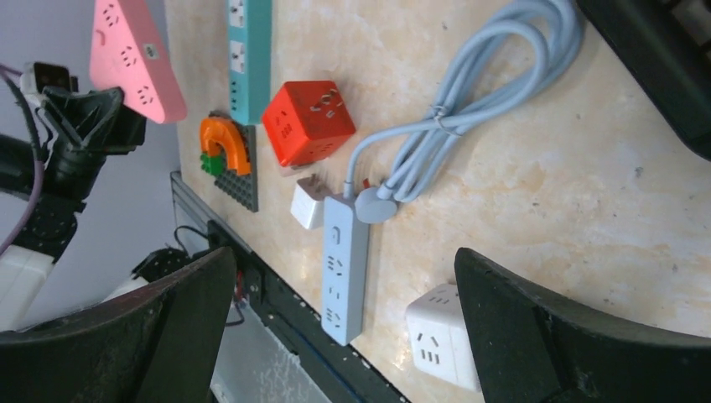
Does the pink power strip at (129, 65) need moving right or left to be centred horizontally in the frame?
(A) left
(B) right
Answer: (B) right
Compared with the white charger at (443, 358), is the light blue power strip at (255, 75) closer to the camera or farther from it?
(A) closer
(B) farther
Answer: (B) farther
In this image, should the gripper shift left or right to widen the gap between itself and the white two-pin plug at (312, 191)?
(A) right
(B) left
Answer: (A) right
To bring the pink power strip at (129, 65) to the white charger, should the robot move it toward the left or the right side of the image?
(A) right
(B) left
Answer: (A) right
